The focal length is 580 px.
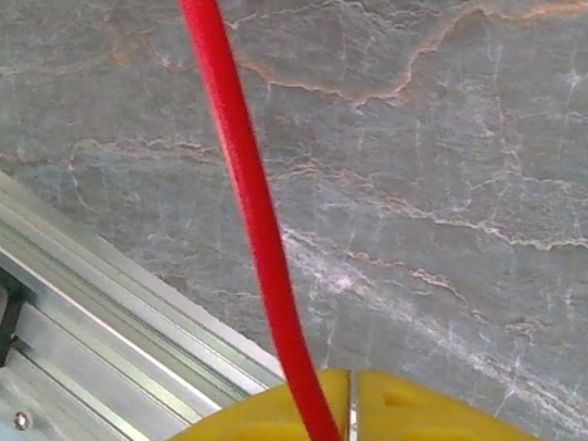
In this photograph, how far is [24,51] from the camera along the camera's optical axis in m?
0.312

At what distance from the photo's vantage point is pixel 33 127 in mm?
316

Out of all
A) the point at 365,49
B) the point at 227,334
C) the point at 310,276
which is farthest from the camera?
the point at 227,334

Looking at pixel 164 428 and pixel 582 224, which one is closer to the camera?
pixel 582 224

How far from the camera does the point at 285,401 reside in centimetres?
8.2

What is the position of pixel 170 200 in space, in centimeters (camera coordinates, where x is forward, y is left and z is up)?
(28.0, 5.7, 1.0)

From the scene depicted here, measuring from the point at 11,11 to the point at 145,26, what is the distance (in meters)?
0.089

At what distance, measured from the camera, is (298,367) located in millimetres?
62

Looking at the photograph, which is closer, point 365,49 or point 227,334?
point 365,49

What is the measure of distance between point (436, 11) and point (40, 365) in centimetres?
27.6

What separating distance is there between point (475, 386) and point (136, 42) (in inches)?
8.42

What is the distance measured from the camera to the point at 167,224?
0.282 m

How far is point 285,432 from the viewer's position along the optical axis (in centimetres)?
7.5

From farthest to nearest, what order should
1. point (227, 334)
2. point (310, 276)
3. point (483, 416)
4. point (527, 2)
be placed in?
1. point (227, 334)
2. point (310, 276)
3. point (527, 2)
4. point (483, 416)

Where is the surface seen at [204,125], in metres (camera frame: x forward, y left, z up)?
(0.266, 0.040, 0.043)

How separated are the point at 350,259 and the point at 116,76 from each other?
0.476 feet

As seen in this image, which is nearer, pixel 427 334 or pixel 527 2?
pixel 527 2

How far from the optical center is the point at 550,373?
209 millimetres

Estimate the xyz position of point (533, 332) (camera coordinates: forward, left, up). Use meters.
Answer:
(0.210, -0.089, -0.042)

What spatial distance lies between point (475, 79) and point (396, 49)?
0.033 m

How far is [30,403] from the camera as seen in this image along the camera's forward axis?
0.341 metres

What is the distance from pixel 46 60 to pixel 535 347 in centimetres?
26.8

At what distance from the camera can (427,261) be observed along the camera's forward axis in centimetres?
22.5
